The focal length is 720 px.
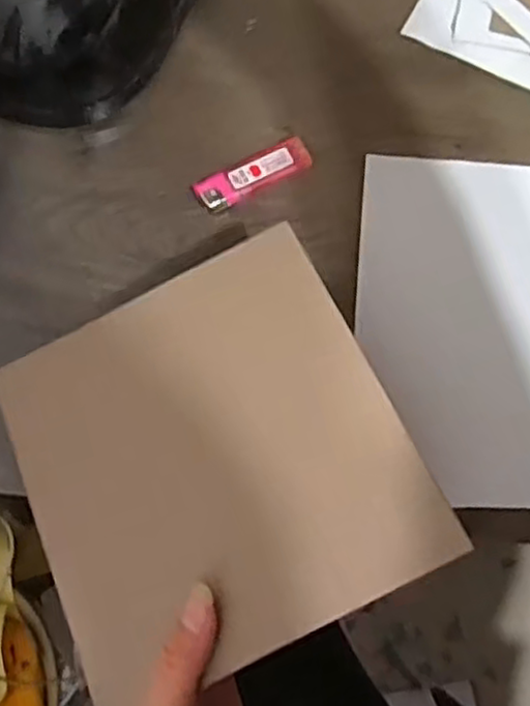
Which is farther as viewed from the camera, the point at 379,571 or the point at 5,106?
the point at 5,106

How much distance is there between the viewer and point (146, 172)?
0.44 meters

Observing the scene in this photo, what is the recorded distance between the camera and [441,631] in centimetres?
108.5

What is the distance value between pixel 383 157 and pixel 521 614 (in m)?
0.86

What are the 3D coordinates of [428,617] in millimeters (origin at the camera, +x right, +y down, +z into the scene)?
(228, 365, 1089)

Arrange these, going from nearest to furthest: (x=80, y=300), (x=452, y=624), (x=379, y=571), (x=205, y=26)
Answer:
1. (x=379, y=571)
2. (x=80, y=300)
3. (x=205, y=26)
4. (x=452, y=624)

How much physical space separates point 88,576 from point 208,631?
59 mm

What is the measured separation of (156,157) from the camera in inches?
17.57

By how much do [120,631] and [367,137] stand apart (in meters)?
0.33

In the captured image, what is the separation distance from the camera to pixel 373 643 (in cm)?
107.7

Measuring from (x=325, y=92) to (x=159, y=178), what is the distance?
12.9 cm

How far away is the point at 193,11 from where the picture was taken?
0.47 m

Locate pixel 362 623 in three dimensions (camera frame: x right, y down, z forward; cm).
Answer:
(13.7, 37.6, 109.2)

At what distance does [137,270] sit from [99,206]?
0.05 m

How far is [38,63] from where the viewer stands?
425 mm

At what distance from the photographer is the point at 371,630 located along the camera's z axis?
108.7 cm

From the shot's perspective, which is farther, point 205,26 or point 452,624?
point 452,624

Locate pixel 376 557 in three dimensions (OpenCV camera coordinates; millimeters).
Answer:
(49, 89, 339)

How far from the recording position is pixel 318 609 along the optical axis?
33.8 cm

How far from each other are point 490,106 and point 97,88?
26.1 centimetres

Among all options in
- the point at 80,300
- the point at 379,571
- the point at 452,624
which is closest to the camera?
the point at 379,571

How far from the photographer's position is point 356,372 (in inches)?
13.96
